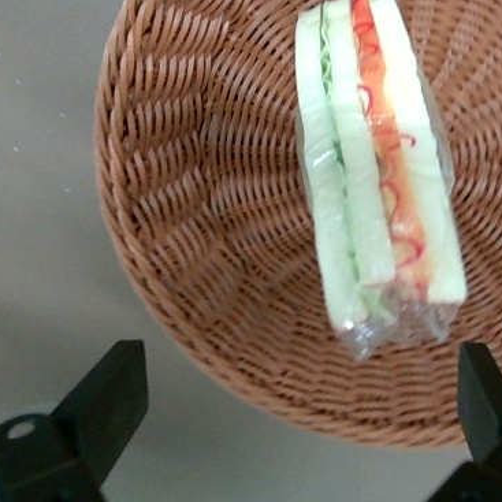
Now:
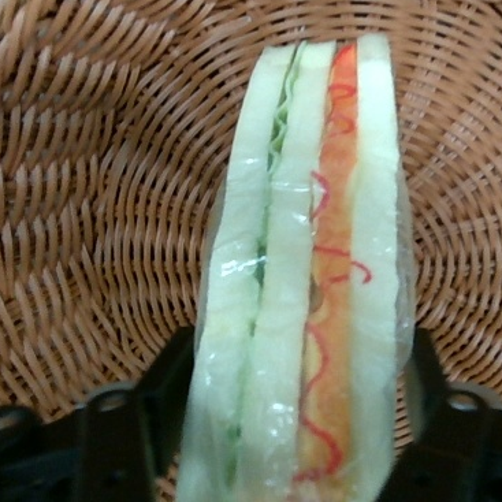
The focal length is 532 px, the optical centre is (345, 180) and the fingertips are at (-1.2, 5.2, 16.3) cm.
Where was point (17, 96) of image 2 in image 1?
[137, 95]
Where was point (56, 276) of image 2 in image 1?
[191, 227]
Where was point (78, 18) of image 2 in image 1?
[165, 28]
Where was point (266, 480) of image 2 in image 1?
[378, 272]
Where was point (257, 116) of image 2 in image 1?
[308, 61]
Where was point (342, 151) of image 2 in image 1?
[374, 65]
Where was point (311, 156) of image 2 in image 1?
[353, 76]
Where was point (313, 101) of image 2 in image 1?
[345, 40]
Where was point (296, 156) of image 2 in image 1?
[343, 79]
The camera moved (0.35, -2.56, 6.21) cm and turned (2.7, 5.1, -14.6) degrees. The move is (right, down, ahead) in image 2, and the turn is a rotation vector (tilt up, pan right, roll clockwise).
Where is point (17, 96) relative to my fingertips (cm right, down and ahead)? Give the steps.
Same point in image 1: (137, 95)
Lens distortion: small
With the camera's turn undone = (137, 95) rotated by (-2.7, -5.1, 14.6) degrees = (109, 60)
Disparity in x = 109 - 17 = 92 px
Pixels from centre = 109 - 345 = -236 px
Depth = (focal length * move right - pixels from centre * move ahead) / disparity = (532 * 0.35 - (-236) * 6.21) / 92 = (186.2 - (-1465.56)) / 92 = 1651.76 / 92 = 18.0 cm
Right of the camera = (x - centre x) * depth / focal length = (17 - 345) * 18.0 / 532 = -11.1 cm
Down from the camera = (y - centre y) * depth / focal length = (96 - 180) * 18.0 / 532 = -2.8 cm
Offset = (right, down, depth) - fingertips = (-11.1, -2.8, 18.0) - (-1.2, 5.2, 16.3) = (-9.9, -8.0, 1.7) cm
Between the fingers? no
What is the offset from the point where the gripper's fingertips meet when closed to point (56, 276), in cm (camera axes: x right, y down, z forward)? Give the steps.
Same point in image 1: (191, 227)
Lens distortion: small
With the camera's turn undone = (191, 227) rotated by (-2.7, -5.1, 14.6) degrees = (128, 206)
Disparity in x = 128 - 56 = 72 px
Pixels from centre = 128 - 345 = -217 px
Depth = (focal length * move right - pixels from centre * move ahead) / disparity = (532 * 0.35 - (-217) * 6.21) / 72 = (186.2 - (-1347.57)) / 72 = 1533.77 / 72 = 21.3 cm
Right of the camera = (x - centre x) * depth / focal length = (56 - 345) * 21.3 / 532 = -11.6 cm
Down from the camera = (y - centre y) * depth / focal length = (276 - 180) * 21.3 / 532 = 3.8 cm
Offset = (right, down, depth) - fingertips = (-11.6, 3.8, 21.3) - (-1.2, 5.2, 16.3) = (-10.4, -1.4, 5.0) cm
Between the fingers? no
